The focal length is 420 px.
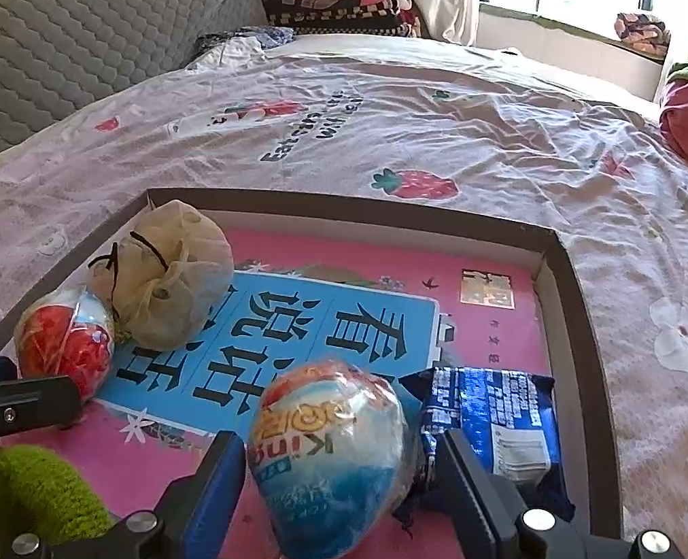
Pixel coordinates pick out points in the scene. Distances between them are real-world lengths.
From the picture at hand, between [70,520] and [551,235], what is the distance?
0.917ft

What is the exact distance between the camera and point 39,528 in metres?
0.082

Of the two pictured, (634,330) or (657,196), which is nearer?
(634,330)

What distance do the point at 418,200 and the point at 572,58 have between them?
2655 millimetres

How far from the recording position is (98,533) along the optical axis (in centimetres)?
8.7

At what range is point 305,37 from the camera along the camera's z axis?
140.7 cm

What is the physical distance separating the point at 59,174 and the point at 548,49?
8.993 ft

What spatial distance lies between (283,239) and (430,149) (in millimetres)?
221

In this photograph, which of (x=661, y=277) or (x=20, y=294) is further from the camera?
(x=661, y=277)

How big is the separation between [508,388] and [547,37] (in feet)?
9.193

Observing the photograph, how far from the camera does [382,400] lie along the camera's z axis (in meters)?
0.122

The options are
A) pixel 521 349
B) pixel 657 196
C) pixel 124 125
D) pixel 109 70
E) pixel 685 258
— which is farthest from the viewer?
pixel 109 70

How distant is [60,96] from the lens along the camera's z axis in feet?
2.237

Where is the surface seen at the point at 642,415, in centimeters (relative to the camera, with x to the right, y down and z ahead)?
(15.4, 6.4, 16.6)

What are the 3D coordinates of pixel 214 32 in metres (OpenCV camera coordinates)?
(-0.431, -0.852, 1.196)

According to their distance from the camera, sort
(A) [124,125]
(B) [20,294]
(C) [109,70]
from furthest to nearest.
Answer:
(C) [109,70]
(A) [124,125]
(B) [20,294]

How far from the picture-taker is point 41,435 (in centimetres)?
15.5

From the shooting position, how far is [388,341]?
0.678 feet

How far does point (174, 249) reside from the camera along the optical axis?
0.709ft

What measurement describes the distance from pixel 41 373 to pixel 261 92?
1.858 ft

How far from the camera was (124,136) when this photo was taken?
466 millimetres

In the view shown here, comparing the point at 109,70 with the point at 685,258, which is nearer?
the point at 685,258

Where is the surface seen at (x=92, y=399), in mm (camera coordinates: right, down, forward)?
(-126, 56, 175)
